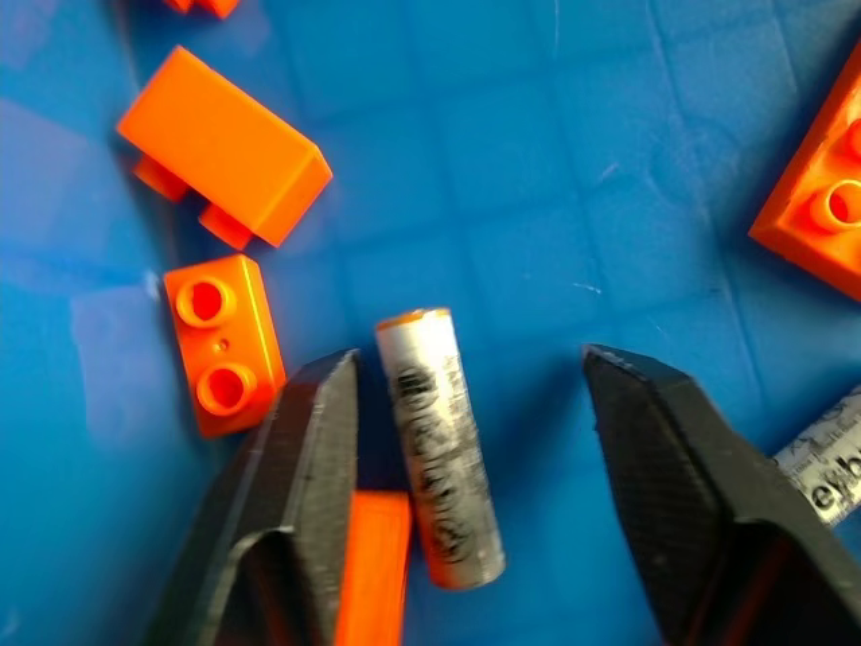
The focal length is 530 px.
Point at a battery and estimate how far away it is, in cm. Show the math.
Position in the image: (417, 342)
Opposite edges: (411, 313), (471, 587)
Size in the image = sqrt((471 - 411)**2 + (587 - 313)**2) = 280 px
Physical size ~ 5.0 cm
Depth = focal length * physical size / size in the image = 530 * 5.0 / 280 = 9.5 cm
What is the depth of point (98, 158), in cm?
9.2
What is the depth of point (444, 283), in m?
0.109
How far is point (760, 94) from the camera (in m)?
0.109
